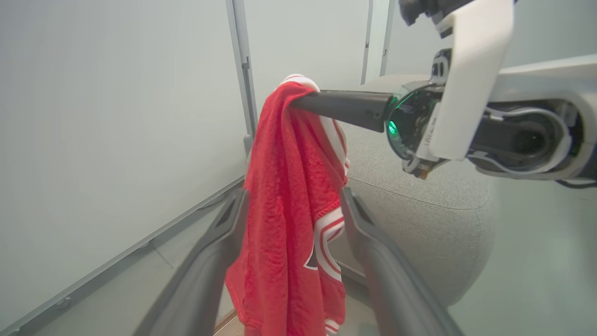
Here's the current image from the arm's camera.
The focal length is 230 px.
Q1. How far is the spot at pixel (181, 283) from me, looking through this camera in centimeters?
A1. 6.3 centimeters

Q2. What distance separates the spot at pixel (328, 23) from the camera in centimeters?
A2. 109.5 centimeters

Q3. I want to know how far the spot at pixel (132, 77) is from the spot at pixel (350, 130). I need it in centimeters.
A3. 54.8 centimeters

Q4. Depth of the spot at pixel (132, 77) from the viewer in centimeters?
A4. 53.9 centimeters

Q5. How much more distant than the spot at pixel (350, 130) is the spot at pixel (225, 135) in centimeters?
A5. 27.3 centimeters

